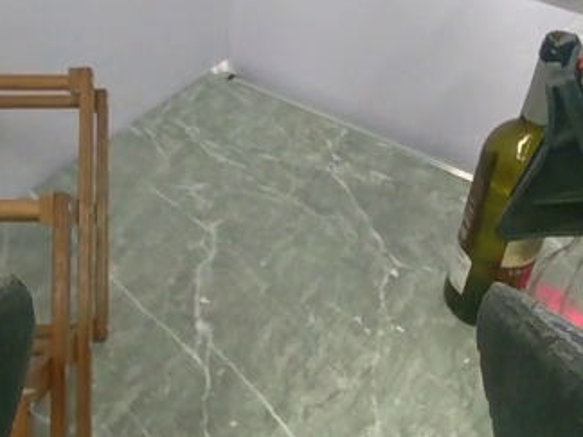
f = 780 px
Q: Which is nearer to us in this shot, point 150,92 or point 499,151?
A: point 499,151
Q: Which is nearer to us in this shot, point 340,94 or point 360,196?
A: point 360,196
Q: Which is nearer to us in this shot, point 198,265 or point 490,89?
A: point 198,265
